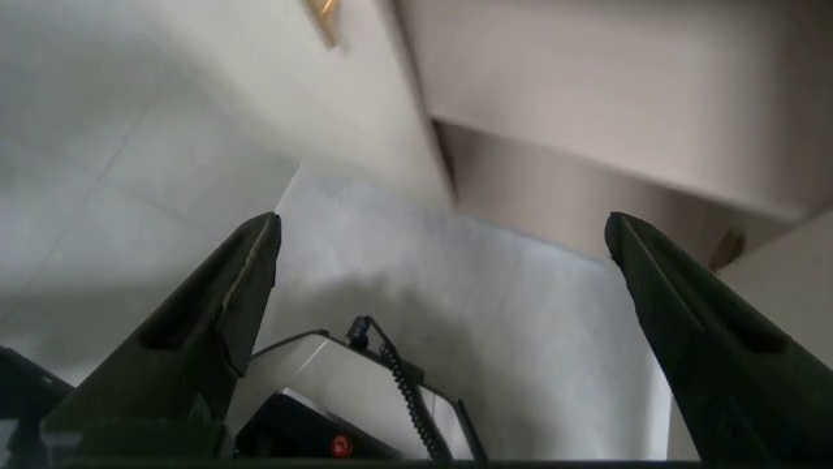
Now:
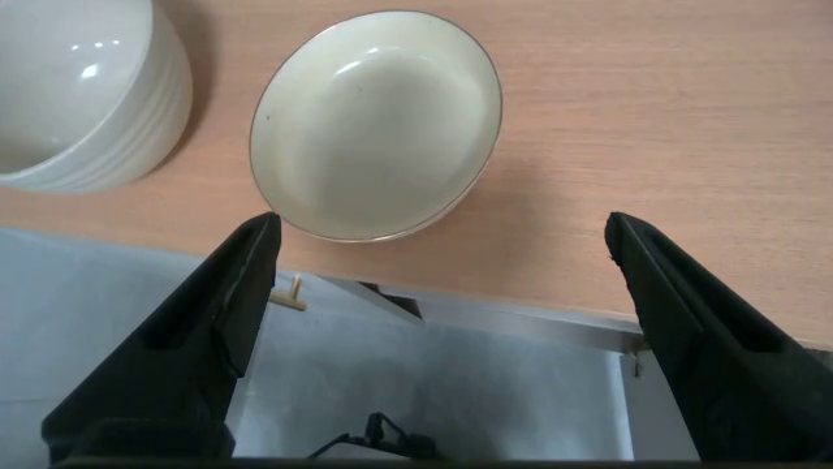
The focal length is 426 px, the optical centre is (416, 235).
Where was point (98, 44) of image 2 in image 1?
out of view
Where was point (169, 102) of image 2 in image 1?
out of view
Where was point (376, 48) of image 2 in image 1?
out of view
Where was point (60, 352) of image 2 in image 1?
[59, 86]
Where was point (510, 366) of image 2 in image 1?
[542, 288]
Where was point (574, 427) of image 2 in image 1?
[600, 370]
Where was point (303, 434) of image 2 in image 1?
[297, 312]
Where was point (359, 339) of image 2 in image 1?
[381, 226]
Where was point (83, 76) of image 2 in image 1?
out of view
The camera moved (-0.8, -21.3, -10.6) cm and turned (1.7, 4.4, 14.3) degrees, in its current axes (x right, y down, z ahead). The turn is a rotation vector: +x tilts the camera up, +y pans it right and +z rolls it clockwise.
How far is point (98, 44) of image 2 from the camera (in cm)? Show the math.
Match in image 1: out of view, so can't triangulate
Depth by eye: about 31.1 cm
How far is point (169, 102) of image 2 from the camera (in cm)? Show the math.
Match in image 1: out of view, so can't triangulate
Depth by eye: about 26.2 cm
